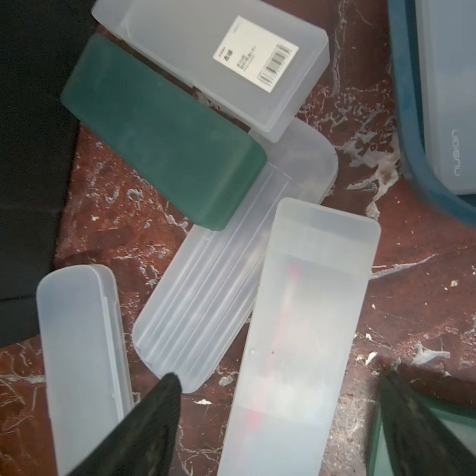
- Would you mind estimating how wide the green case at <190, 152> is?
A) 4.2 in
B) 1.7 in
C) 6.7 in
D) 2.6 in
- D
- If I'm looking through this camera, how far away is the green case at <190, 152>?
A) 7.6 in
B) 5.4 in
- A
